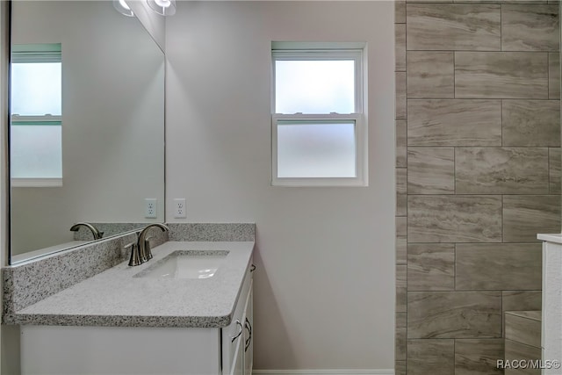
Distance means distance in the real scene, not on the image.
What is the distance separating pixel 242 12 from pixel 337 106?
864mm

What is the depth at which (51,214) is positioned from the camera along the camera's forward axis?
0.91 meters

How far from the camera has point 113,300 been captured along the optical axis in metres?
0.85

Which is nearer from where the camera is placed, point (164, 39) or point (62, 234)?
point (62, 234)

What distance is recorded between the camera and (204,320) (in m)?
0.74

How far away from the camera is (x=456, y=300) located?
1.75 m

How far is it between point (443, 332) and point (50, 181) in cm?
223

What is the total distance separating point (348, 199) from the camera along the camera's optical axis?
5.75ft

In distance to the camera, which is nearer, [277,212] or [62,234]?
[62,234]

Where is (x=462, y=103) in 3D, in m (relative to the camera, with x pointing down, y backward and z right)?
(-0.55, -1.75, 1.18)

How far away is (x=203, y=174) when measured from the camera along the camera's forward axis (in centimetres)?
175

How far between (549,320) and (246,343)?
1415 mm

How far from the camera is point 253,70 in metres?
1.74

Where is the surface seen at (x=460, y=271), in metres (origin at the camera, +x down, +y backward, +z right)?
(0.55, -1.75, 1.17)

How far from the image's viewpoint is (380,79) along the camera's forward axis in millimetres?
1756

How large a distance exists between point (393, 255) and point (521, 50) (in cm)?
158

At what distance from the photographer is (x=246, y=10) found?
1.73 meters

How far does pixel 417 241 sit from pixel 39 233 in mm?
1905

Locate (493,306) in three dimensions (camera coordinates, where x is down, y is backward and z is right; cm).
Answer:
(78, -174, 139)

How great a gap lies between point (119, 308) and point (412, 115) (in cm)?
184
